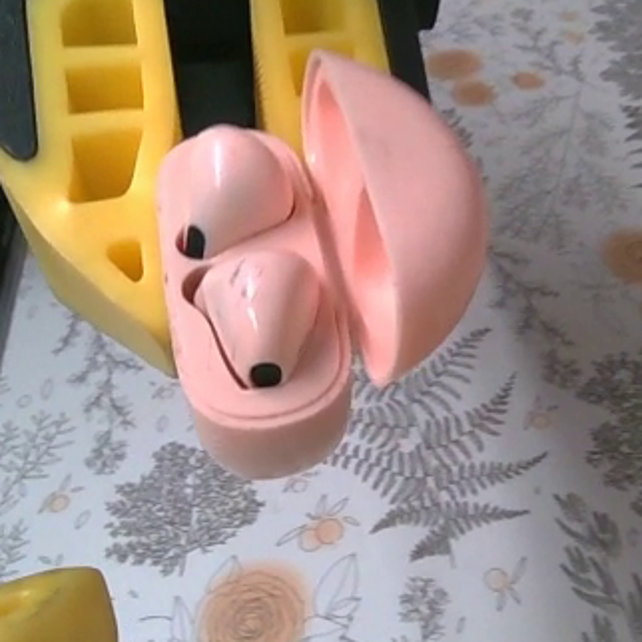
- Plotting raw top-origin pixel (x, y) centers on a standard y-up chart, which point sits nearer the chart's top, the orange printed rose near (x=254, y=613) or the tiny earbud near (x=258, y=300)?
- the orange printed rose
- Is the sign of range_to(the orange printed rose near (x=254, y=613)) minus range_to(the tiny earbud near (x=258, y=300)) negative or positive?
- positive
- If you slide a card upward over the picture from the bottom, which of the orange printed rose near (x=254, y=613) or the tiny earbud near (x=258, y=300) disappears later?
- the tiny earbud
